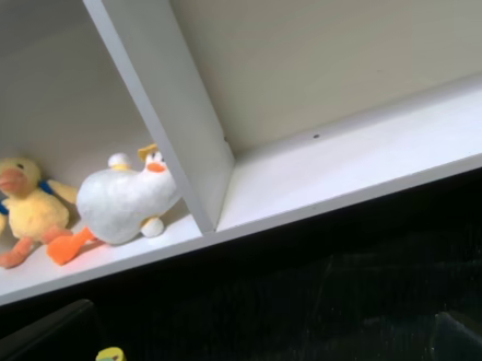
What's the left-right separation from the fingertips to the yellow duck at pixel (35, 212)? Roughly is fine.
Answer:
left by 29 centimeters
In gripper-forward terms, how far away is the yellow duck at pixel (35, 212) from the tips? Roughly is fine.
Answer:
about 29 centimeters
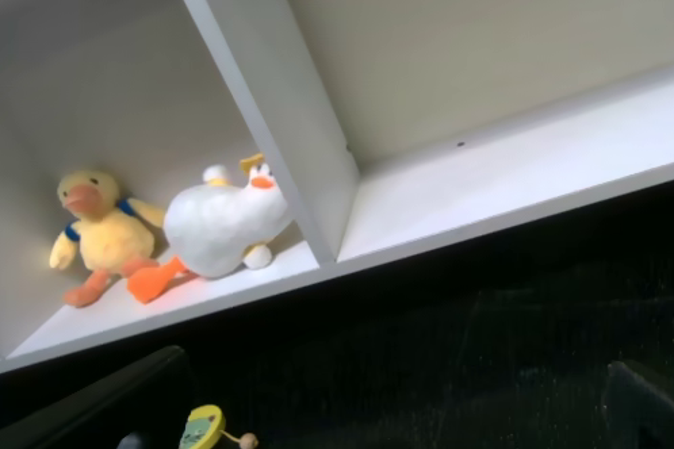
What's the left-right separation from the fingertips to the yellow duck at pixel (113, 238)? Roughly is fine.
Answer:
left by 29 centimeters
In gripper-forward terms, how far away is the yellow duck at pixel (113, 238) from the tips? Roughly is fine.
Answer:
about 29 centimeters
